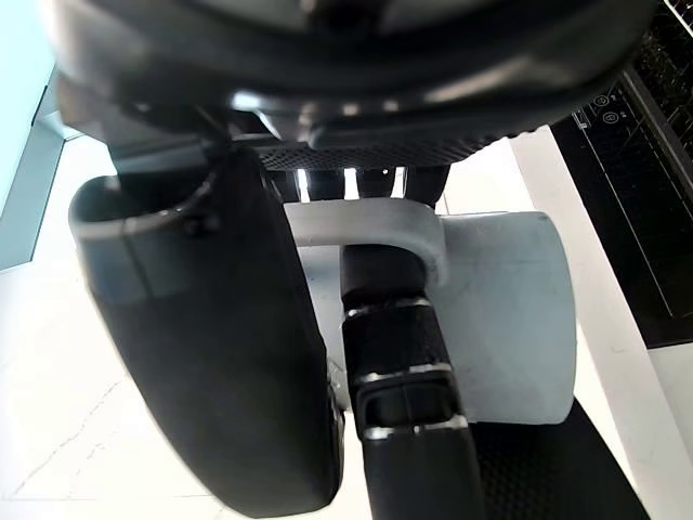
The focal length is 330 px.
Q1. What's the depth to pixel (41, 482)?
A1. Close to 30.9 inches.

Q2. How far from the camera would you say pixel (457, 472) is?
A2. About 2.6 inches from the camera.

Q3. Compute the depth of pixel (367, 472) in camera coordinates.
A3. It's roughly 2.8 inches from the lens.

